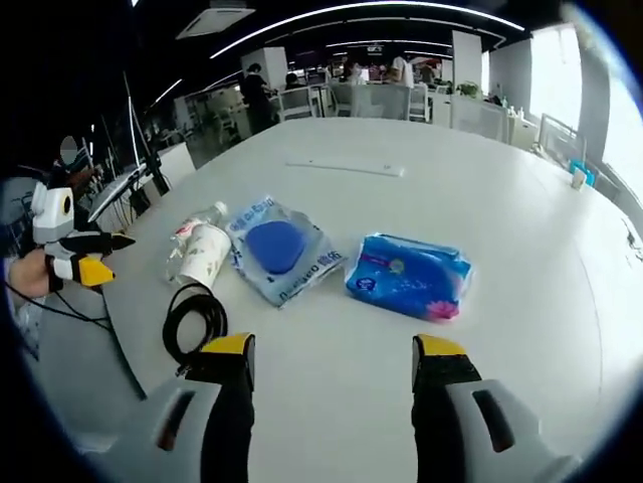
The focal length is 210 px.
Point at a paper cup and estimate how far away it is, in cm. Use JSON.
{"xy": [208, 242], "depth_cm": 25.2}
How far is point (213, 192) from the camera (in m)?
0.485
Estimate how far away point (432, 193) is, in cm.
36.6
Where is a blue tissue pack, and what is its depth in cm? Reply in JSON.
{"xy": [409, 277], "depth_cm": 23.1}
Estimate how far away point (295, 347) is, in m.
0.198
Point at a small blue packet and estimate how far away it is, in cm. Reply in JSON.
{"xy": [317, 259], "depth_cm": 25.5}
